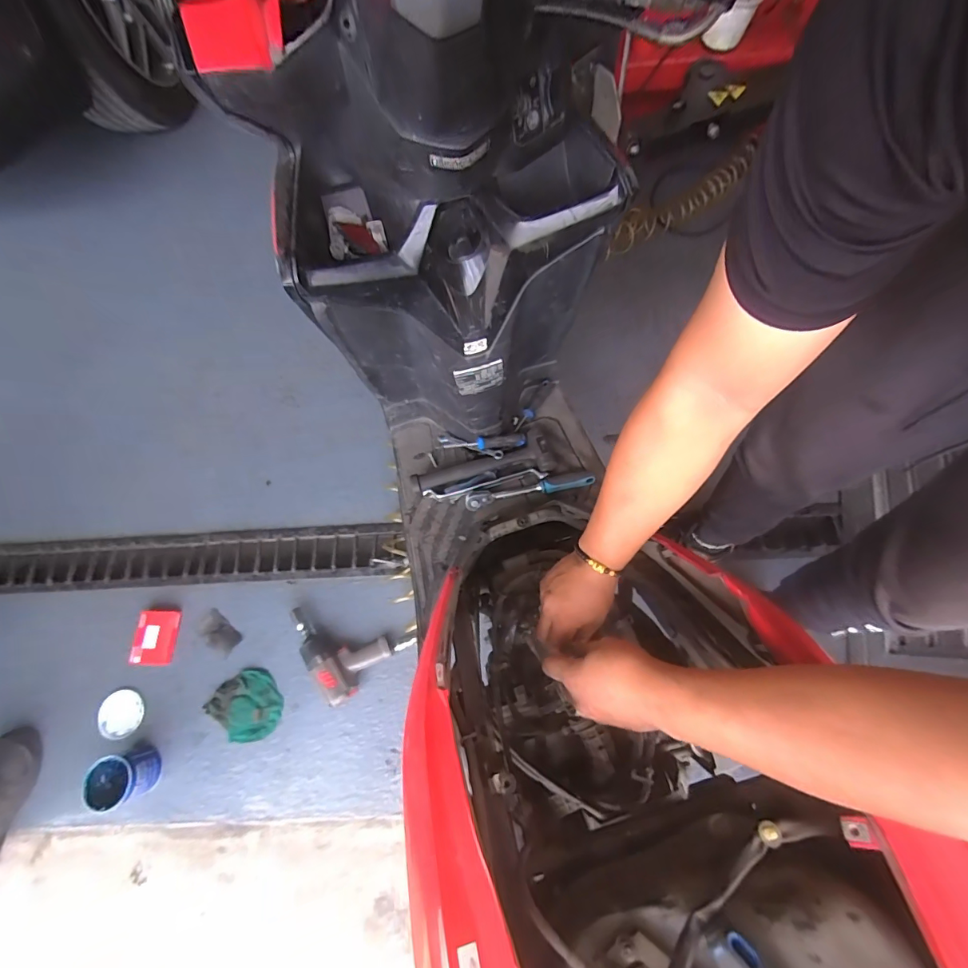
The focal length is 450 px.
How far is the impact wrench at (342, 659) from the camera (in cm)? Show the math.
Opposite edges: (299, 650), (393, 650)
Actual span across the view: about 22.3 cm
Span in the image = 393 - 299 = 94 px
Distance = focal length * actual span / span in the image = 450 * 22.3 / 94 = 106.8 cm
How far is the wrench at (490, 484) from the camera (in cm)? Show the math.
Opposite edges: (424, 496), (538, 470)
Actual span across the view: about 22.6 cm
Span in the image = sqrt((538 - 424)^2 + (496 - 470)^2) = 117 px
Distance = focal length * actual span / span in the image = 450 * 22.6 / 117 = 86.9 cm
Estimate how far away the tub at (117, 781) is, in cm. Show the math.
Opposite edges: (82, 796), (160, 755)
Actual span across the view: about 19.3 cm
Span in the image = sqrt((160 - 82)^2 + (796 - 755)^2) = 88 px
Distance = focal length * actual span / span in the image = 450 * 19.3 / 88 = 98.7 cm
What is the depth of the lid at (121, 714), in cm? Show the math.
Opposite edges: (120, 688), (120, 740)
Actual span across the view: about 12.2 cm
Span in the image = 740 - 688 = 52 px
Distance = focal length * actual span / span in the image = 450 * 12.2 / 52 = 105.6 cm
